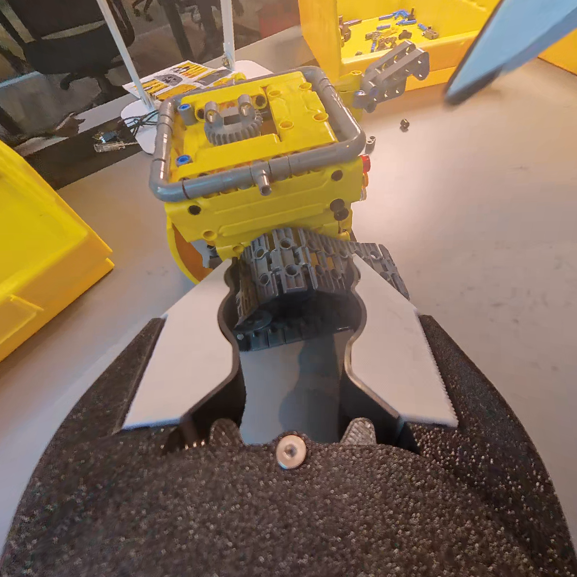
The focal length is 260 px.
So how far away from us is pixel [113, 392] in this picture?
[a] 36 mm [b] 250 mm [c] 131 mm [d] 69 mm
[d] 69 mm
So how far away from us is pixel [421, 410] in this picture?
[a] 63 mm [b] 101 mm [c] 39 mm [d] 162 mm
[a] 63 mm
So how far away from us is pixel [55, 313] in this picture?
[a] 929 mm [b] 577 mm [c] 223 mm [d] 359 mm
[c] 223 mm
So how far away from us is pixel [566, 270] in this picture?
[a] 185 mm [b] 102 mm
[a] 185 mm
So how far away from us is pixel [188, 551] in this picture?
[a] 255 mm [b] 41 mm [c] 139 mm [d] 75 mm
[b] 41 mm
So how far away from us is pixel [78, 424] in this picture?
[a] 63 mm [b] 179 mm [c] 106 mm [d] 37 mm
[a] 63 mm
